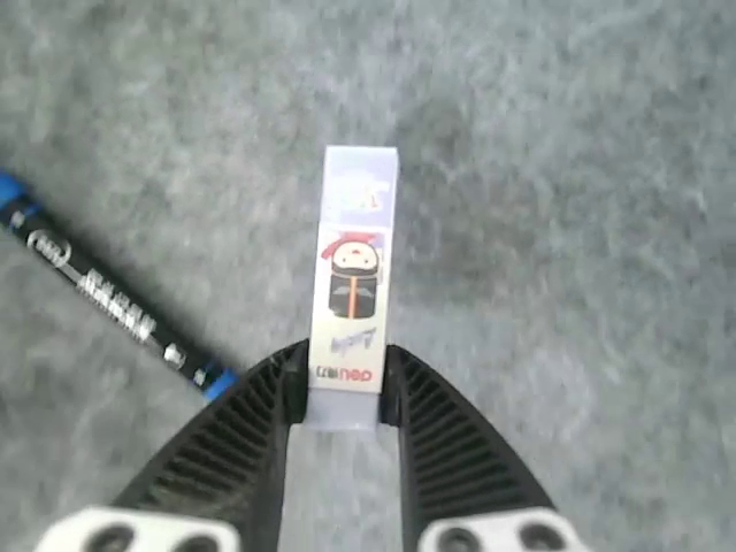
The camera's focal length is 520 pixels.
how far is the pen @ 110,305 from the eraser @ 358,288 in real life
Answer:
8.4 cm
Which is closest to the camera between the spot at 510,79 and the eraser @ 358,288?
Answer:
the eraser @ 358,288
Give me the direct distance from the spot at 30,351 to the spot at 510,79.
Answer:
16.6 cm
